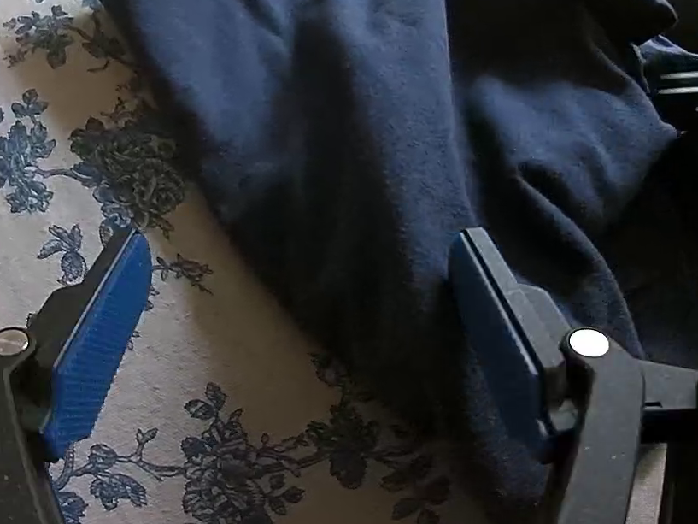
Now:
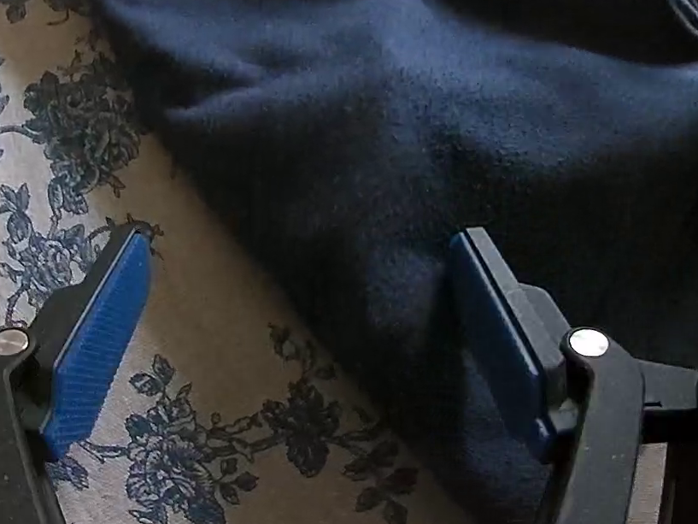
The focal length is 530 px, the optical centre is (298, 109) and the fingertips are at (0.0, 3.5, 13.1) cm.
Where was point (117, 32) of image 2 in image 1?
[156, 79]
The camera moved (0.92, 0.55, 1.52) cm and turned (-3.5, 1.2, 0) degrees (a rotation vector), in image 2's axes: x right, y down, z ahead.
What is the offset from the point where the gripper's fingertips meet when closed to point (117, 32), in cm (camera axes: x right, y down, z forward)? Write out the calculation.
Same point in image 1: (156, 79)
Lens distortion: too large to triangulate
Estimated depth ~ 19.5 cm
Right of the camera ~ -7.0 cm
Down from the camera ~ -3.0 cm
From the fingertips = (right, down, depth) - fingertips = (-7.0, -3.0, 19.5) - (0.0, 3.5, 13.1) = (-7.0, -6.5, 6.4) cm
If I closed now, would that point be between the fingertips? no
